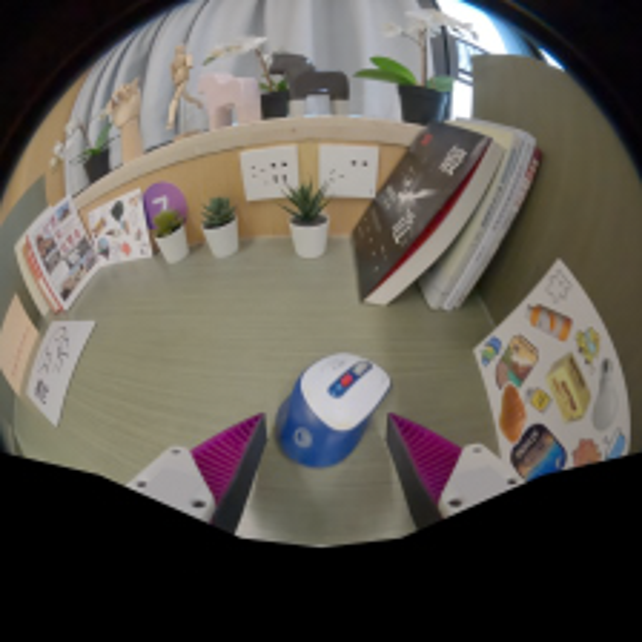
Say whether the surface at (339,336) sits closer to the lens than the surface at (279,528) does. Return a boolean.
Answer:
false
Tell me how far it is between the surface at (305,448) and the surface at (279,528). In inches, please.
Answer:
Roughly 3.0 inches in a straight line.
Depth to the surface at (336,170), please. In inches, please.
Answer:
Depth: 12.8 inches.
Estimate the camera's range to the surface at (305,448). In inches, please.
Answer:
The camera is 6.5 inches from the surface at (305,448).
